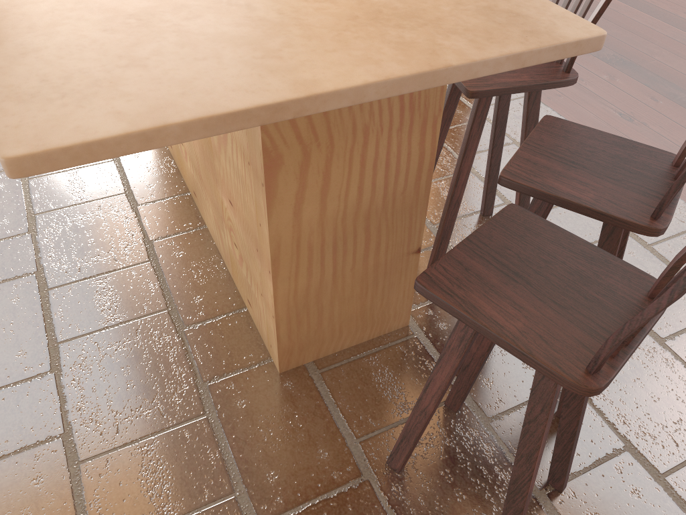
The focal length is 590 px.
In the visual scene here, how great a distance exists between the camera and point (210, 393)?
2047mm

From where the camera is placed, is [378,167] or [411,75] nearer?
[411,75]

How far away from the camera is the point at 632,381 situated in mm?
2136

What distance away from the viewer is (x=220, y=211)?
2.26 metres

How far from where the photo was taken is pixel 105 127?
0.93 m

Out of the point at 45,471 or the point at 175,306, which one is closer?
the point at 45,471

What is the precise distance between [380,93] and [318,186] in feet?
1.88

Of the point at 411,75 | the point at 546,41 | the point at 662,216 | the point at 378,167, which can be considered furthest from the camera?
the point at 378,167

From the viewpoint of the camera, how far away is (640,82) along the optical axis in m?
3.84

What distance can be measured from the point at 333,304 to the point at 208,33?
104 centimetres

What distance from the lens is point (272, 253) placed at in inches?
67.8

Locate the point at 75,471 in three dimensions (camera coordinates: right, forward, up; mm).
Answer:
(-826, 1833, -658)

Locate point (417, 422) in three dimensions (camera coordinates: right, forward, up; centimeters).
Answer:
(21, 166, -46)

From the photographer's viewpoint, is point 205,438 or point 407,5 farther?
point 205,438

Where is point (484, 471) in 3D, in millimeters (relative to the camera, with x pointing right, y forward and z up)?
(444, 1871, -672)

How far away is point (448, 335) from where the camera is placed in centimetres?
227

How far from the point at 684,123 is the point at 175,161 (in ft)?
9.57

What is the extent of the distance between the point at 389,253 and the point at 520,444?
30.4 inches

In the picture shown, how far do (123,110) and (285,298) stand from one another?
3.25ft

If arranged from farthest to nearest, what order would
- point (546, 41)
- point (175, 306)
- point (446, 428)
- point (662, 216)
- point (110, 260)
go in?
1. point (110, 260)
2. point (175, 306)
3. point (446, 428)
4. point (662, 216)
5. point (546, 41)

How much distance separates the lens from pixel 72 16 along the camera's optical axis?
125cm

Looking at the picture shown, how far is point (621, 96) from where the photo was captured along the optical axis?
12.1 ft

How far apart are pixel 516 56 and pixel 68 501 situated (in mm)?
1716
